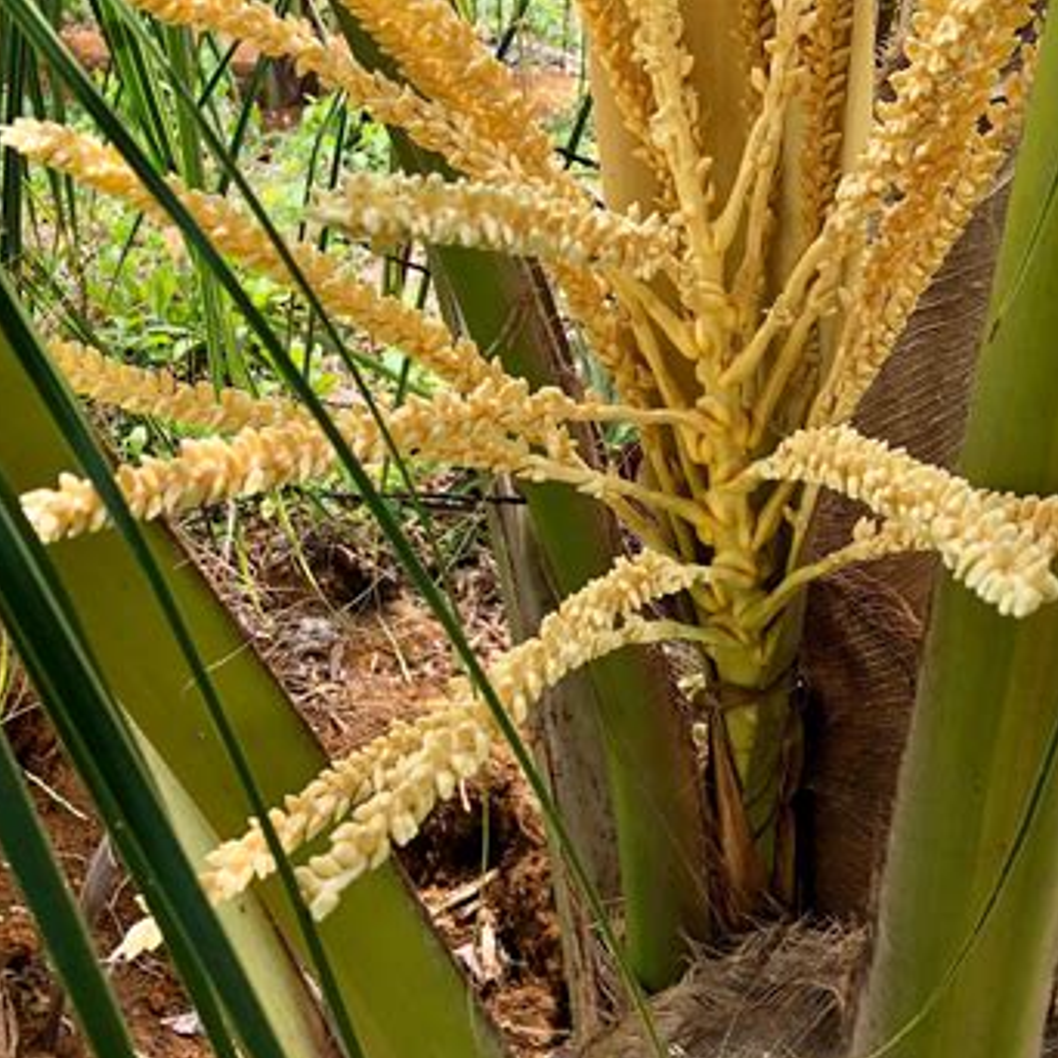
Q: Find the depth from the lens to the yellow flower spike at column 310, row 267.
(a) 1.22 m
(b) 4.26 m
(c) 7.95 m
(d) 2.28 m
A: a
